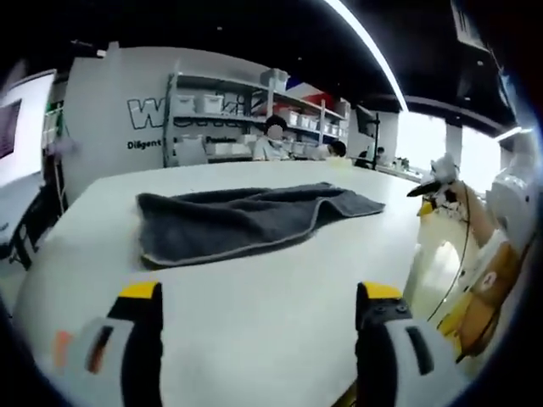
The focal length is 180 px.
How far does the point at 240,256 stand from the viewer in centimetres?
27.1

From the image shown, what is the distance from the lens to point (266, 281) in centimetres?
22.2

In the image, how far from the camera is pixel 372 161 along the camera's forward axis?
81.30 inches

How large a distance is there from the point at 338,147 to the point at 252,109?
1.887 metres

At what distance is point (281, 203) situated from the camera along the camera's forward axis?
0.447m

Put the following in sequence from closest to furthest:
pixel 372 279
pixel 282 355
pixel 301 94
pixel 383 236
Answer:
1. pixel 282 355
2. pixel 372 279
3. pixel 383 236
4. pixel 301 94

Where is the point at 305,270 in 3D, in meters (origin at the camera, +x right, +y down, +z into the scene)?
(0.055, 0.097, 0.245)

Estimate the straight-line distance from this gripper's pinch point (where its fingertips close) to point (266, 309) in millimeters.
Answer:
86

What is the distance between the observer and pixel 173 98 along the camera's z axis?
167.6 centimetres

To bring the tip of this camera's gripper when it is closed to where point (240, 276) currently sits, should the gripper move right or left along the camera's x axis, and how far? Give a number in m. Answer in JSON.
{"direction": "left", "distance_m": 0.035}

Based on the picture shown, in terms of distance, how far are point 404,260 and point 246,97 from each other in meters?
3.667

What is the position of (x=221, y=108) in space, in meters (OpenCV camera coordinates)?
(-0.836, -1.736, 2.819)

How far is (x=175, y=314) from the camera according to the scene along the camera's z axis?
151mm

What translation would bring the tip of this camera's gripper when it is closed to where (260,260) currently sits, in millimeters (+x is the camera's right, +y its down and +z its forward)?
(-10, 36, 140)

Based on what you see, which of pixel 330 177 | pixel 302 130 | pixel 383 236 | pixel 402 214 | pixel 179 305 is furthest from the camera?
pixel 302 130

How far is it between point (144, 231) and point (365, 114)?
2.532 metres

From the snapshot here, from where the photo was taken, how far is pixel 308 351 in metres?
0.125

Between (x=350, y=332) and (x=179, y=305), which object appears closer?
(x=350, y=332)

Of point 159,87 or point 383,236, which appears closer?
point 383,236

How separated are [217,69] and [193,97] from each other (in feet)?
3.672

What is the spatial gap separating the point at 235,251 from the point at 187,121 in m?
2.892

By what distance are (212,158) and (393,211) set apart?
2290mm

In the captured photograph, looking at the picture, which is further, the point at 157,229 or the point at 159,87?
the point at 159,87

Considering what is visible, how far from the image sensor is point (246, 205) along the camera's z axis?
0.423 meters

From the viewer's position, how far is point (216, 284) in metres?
0.208

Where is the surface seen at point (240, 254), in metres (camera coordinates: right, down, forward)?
(-0.044, 0.080, 0.275)

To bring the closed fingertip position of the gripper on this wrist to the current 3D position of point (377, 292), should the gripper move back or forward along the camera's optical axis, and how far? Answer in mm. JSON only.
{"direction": "back", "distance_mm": 38}
